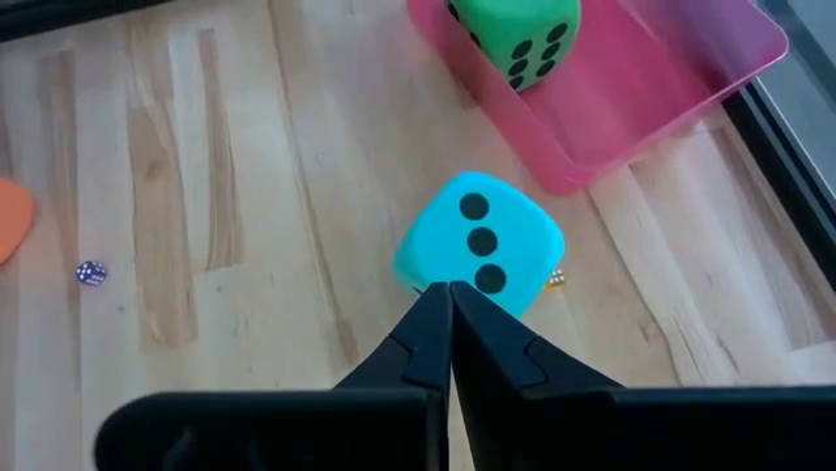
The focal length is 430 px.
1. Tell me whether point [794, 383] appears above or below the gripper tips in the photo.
Below
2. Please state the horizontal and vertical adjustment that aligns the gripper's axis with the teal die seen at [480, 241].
Right: 26 millimetres, then down: 34 millimetres
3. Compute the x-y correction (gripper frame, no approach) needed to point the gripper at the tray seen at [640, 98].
Right: 179 millimetres, then up: 36 millimetres
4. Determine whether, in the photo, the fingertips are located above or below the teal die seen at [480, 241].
Below
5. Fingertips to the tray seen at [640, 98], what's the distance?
330 millimetres
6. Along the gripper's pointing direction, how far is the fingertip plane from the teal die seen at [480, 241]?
128 millimetres
